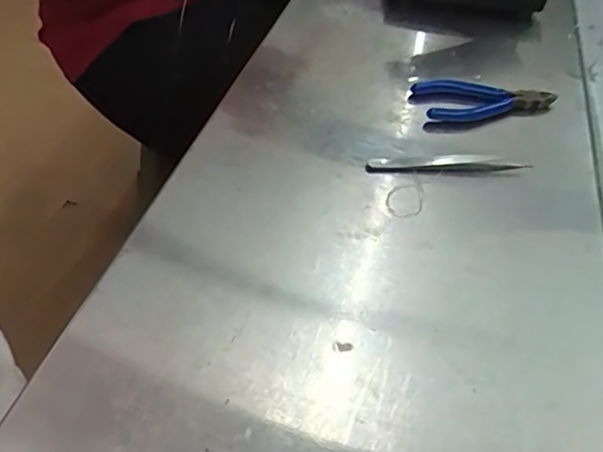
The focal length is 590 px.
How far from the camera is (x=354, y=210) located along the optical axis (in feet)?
1.29

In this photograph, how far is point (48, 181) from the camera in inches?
57.24

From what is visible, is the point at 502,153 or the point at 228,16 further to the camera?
the point at 228,16

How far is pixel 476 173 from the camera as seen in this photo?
1.455ft

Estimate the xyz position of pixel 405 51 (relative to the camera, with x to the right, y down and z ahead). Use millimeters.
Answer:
(111, -186, 624)

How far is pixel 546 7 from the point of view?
1.997 feet

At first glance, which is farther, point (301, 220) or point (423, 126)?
point (423, 126)

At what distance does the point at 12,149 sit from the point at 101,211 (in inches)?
12.84

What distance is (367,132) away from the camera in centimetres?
46.6

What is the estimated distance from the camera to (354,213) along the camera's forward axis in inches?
15.45

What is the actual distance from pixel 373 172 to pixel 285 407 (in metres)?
0.19

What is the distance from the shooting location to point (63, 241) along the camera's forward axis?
142.6cm

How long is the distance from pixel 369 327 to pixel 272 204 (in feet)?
0.37

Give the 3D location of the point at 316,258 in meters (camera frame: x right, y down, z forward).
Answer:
(0.009, 0.020, 0.365)

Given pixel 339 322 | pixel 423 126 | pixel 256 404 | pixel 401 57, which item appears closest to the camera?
pixel 256 404

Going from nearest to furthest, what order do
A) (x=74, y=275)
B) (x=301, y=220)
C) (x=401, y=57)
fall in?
(x=301, y=220) → (x=401, y=57) → (x=74, y=275)

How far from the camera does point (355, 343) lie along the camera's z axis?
1.063 feet

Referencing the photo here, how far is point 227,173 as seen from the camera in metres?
0.42

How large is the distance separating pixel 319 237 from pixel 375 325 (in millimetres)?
73

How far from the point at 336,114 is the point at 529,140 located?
161 millimetres

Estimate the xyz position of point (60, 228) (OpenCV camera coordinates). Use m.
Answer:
(-0.585, 0.005, 1.423)

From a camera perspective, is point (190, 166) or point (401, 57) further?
point (401, 57)

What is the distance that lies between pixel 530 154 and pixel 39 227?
128.6 cm
